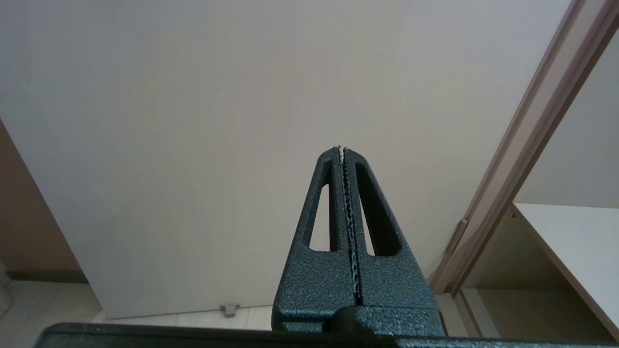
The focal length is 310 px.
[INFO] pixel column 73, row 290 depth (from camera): 97 cm
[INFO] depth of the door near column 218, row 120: 50 cm
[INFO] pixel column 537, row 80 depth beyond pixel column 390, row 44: 7 cm
